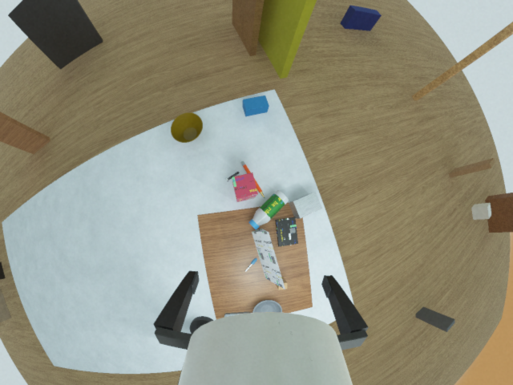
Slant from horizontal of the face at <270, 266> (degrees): 76
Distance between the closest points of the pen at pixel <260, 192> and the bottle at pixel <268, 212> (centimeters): 1
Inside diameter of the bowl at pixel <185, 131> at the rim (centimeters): 10
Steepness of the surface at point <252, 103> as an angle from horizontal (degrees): 1
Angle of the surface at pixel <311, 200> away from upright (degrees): 90
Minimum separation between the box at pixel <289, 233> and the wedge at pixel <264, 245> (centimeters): 3
